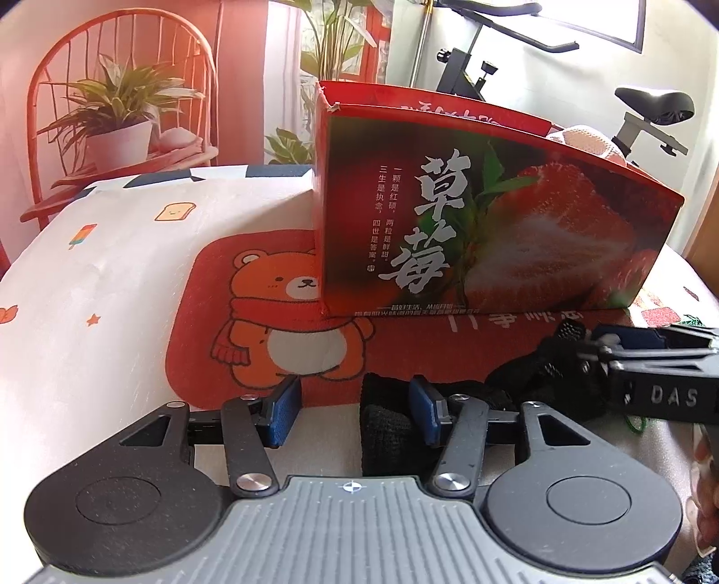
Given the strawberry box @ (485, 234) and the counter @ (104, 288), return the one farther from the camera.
It's the counter.
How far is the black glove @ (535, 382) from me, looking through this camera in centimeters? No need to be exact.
Close to 15 cm.
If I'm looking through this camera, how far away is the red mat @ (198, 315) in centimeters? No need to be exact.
Approximately 21 cm.
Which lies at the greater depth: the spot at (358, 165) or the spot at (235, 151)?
The spot at (235, 151), it's more distant.
